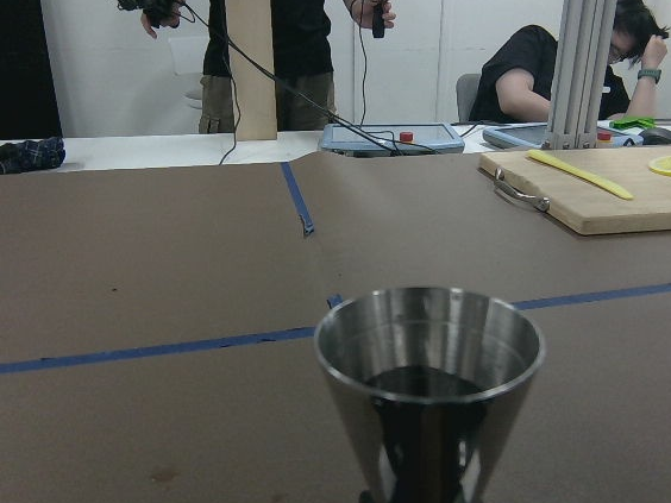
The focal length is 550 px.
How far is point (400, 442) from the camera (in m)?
0.155
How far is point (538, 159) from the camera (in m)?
0.647
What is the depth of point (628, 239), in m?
0.483
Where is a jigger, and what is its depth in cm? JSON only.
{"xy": [430, 366], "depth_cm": 20.3}
